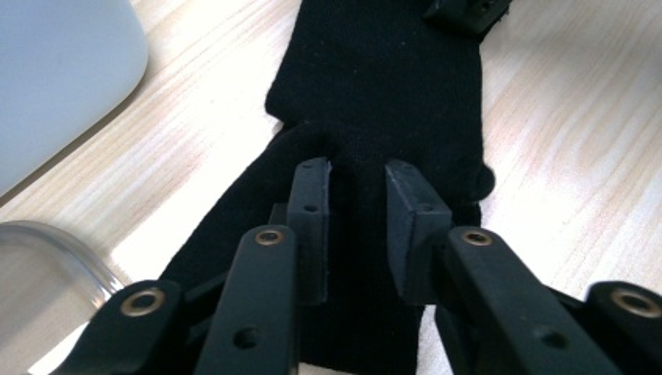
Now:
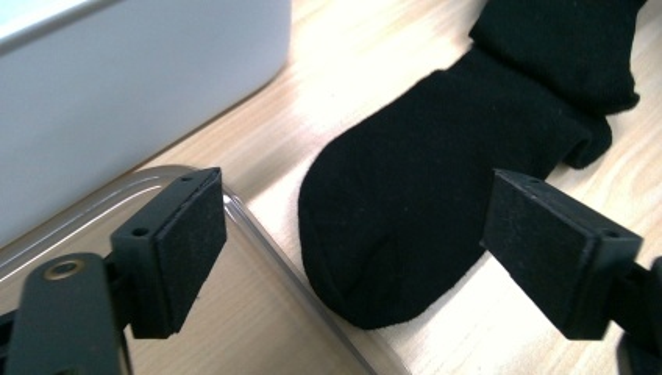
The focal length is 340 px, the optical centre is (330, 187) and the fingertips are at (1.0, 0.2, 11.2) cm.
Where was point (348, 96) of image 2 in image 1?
[232, 99]
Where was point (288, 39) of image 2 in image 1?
[147, 46]
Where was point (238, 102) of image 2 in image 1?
[92, 128]
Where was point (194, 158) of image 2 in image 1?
[41, 208]
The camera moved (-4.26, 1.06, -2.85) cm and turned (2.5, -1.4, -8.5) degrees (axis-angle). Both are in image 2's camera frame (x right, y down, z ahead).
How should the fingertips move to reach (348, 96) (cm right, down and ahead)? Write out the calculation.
Same point in image 1: (232, 99)
Lens distortion: small
With the camera's turn undone = (232, 99) rotated by (-2.5, 1.4, 8.5) degrees = (255, 102)
Parallax in x = 255 - 348 = -93 px
Pixels from centre = 255 - 330 = -75 px
Depth = (focal length * move right - pixels from centre * move ahead) / parallax = (340 * (-4.26) - (-75) * (-2.85)) / (-93) = (-1448.4 - 213.75) / (-93) = -1662.15 / (-93) = 17.9 cm
Right of the camera = (x - centre x) * depth / focal length = (348 - 330) * 17.9 / 340 = 0.9 cm
Down from the camera = (y - centre y) * depth / focal length = (96 - 187) * 17.9 / 340 = -4.8 cm
From the fingertips = (right, down, depth) - fingertips = (0.9, -4.8, 17.9) - (1.0, 0.2, 11.2) = (-0.1, -5.0, 6.7) cm
Would the fingertips close on that exact spot? no
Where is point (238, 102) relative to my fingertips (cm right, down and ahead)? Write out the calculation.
Same point in image 1: (92, 128)
Lens distortion: small
With the camera's turn undone = (92, 128) rotated by (-2.5, 1.4, 8.5) degrees = (116, 111)
Parallax in x = 116 - 238 = -122 px
Pixels from centre = 116 - 330 = -214 px
Depth = (focal length * move right - pixels from centre * move ahead) / parallax = (340 * (-4.26) - (-214) * (-2.85)) / (-122) = (-1448.4 - 609.9) / (-122) = -2058.3 / (-122) = 16.9 cm
Right of the camera = (x - centre x) * depth / focal length = (238 - 330) * 16.9 / 340 = -4.6 cm
Down from the camera = (y - centre y) * depth / focal length = (102 - 187) * 16.9 / 340 = -4.2 cm
From the fingertips = (right, down, depth) - fingertips = (-4.6, -4.2, 16.9) - (1.0, 0.2, 11.2) = (-5.6, -4.4, 5.7) cm
Would the fingertips close on that exact spot? no
